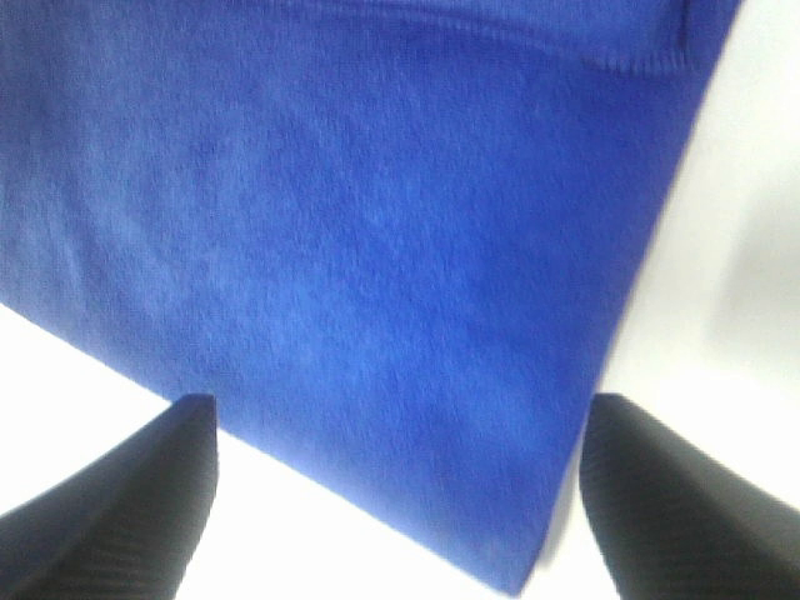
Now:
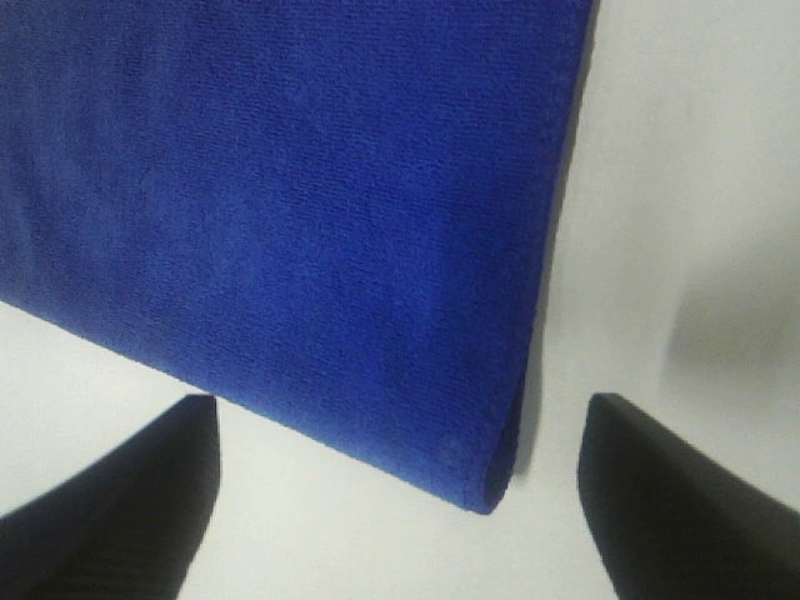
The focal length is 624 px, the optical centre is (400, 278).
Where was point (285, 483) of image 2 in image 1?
[325, 539]
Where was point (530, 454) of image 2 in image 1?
[558, 552]
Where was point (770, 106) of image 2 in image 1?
out of view
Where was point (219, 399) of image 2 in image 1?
[267, 458]
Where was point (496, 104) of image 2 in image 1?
[564, 268]
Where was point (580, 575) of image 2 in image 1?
out of view
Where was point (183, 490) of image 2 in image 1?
on the gripper
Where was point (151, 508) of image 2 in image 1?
on the gripper
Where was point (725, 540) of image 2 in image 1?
on the gripper
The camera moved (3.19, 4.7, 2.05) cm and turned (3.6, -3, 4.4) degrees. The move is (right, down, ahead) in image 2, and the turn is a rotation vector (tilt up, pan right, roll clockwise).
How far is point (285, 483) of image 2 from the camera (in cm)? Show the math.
In image 1: (325, 539)
Lens distortion: small
Without the rotation = (325, 539) rotated by (-3.6, 3, -4.4) degrees = (378, 589)
Disparity in y = 589 - 483 = 106 px
Pixels from centre = 589 - 278 = 311 px
Depth = (focal length · move down - pixels from centre · move ahead) / disparity = (624 · 4.7 - 311 · 2.05) / 106 = (2932.8 - 637.55) / 106 = 2295.25 / 106 = 21.7 cm
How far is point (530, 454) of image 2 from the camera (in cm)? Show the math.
In image 1: (558, 552)
Lens distortion: small
Without the rotation = (558, 552) rotated by (-3.6, 3, -4.4) degrees = (622, 590)
Disparity in y = 590 - 454 = 136 px
Pixels from centre = 590 - 278 = 312 px
Depth = (focal length · move down - pixels from centre · move ahead) / disparity = (624 · 4.7 - 312 · 2.05) / 136 = (2932.8 - 639.6) / 136 = 2293.2 / 136 = 16.9 cm
